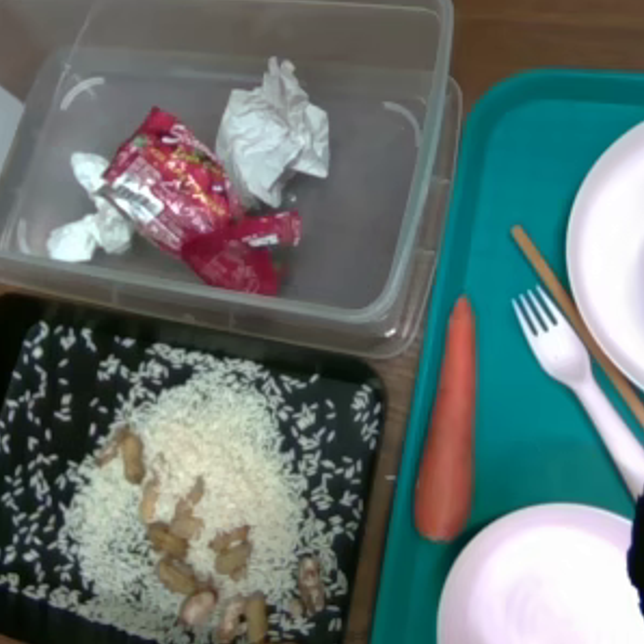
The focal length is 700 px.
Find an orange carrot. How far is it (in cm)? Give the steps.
Location: (444, 485)
Endpoints: (439, 541), (461, 298)
Span in the image = √((461 - 439)² + (541 - 298)²) = 244 px
Real span ≈ 13.1 cm
Depth = focal length · real span / span in the image = 700 · 13.1 / 244 = 37.6 cm
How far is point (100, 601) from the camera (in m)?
0.410
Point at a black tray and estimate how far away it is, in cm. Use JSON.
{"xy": [22, 616], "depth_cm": 41.8}
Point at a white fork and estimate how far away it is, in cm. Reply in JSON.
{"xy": [554, 344], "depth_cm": 38.3}
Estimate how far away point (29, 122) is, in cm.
50.4
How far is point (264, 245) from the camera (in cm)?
39.7
